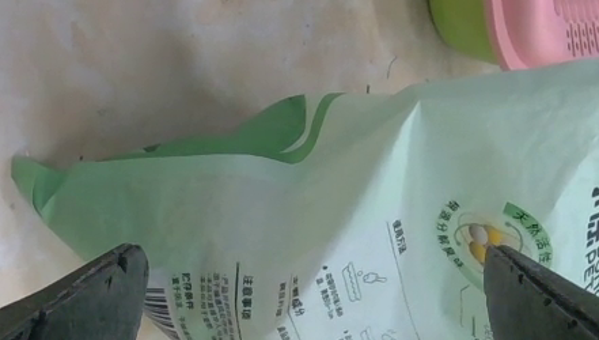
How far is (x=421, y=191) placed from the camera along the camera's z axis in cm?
23.1

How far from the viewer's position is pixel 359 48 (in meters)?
0.429

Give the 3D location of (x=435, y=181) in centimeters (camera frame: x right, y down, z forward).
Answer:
(5.3, 0.5, 22.8)

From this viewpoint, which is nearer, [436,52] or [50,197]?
[50,197]

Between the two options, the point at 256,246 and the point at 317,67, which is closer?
the point at 256,246

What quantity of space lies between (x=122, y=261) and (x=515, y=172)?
5.53 inches

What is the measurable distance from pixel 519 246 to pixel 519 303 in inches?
4.18

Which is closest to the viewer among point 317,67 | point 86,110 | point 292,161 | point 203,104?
point 292,161

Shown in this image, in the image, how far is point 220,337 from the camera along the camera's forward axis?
0.253 metres

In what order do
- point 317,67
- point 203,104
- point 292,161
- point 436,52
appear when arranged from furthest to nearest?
point 436,52 → point 317,67 → point 203,104 → point 292,161

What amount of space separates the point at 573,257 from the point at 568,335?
0.464ft

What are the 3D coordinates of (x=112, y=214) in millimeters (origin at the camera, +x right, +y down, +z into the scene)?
(-85, 20, 268)

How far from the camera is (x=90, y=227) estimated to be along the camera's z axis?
272mm

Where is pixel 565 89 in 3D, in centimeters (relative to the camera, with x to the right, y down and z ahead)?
(9.1, -2.8, 19.8)

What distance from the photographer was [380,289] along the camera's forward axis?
25.0 centimetres

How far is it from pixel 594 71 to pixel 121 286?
16.5 cm

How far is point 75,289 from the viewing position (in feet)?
0.359

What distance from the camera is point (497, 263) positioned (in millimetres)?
136

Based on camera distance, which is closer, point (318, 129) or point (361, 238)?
point (361, 238)

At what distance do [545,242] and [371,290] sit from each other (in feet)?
0.239

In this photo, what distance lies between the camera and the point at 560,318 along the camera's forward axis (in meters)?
0.101

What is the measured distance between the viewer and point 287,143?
0.281 meters

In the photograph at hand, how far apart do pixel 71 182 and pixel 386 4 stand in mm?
272
